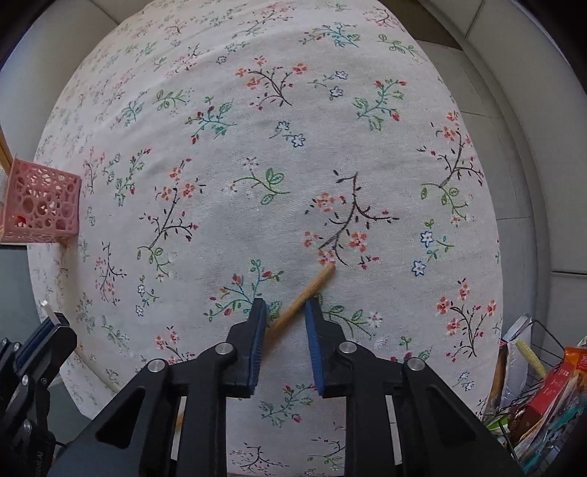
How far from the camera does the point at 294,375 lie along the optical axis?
0.129 m

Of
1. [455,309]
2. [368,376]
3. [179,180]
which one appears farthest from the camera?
[179,180]

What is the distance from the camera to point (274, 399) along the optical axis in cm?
13.1

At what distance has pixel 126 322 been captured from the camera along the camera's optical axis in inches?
5.96

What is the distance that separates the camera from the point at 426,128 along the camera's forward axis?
11.2 cm

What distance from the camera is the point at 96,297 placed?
0.159m

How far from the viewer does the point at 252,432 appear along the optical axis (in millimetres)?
134

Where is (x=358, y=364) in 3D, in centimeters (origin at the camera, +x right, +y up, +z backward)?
(2.5, -4.1, -6.9)

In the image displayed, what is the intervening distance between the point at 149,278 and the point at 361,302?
14.8 cm

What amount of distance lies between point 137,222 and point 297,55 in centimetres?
18.0

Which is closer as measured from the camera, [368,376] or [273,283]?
[368,376]

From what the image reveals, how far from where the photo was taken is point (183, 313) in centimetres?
14.1

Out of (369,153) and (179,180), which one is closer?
(369,153)

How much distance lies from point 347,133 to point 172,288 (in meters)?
0.155

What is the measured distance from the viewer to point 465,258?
10.9 cm

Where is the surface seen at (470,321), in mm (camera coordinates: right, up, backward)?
(123, -49, -107)

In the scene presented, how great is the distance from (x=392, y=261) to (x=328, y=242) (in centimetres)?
3.9

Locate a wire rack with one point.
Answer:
(542,374)
